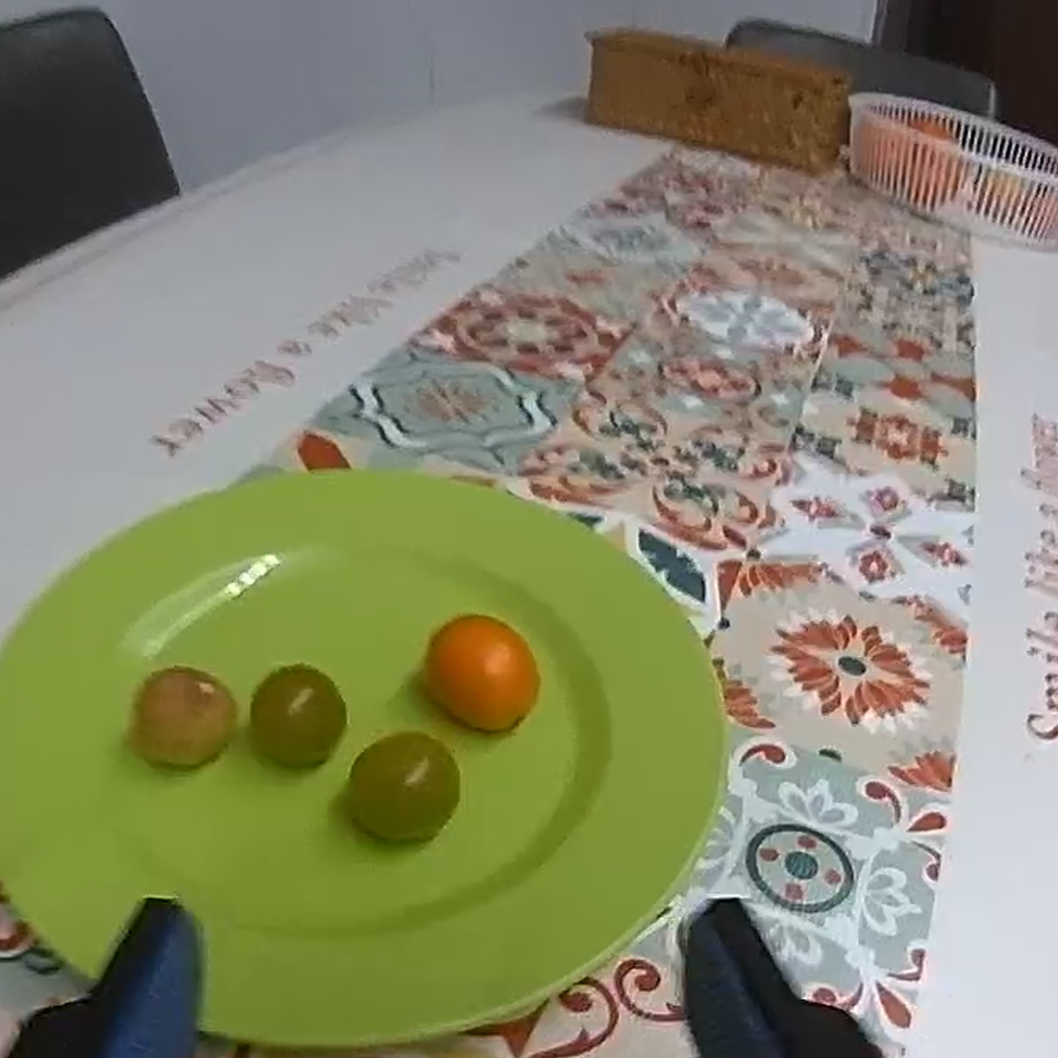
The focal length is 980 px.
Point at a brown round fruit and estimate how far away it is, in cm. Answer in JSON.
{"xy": [176, 715], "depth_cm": 26.2}
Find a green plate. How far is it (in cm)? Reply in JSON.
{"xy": [344, 936], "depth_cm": 23.0}
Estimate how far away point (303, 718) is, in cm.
26.6
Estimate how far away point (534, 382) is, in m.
0.456
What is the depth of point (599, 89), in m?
0.857
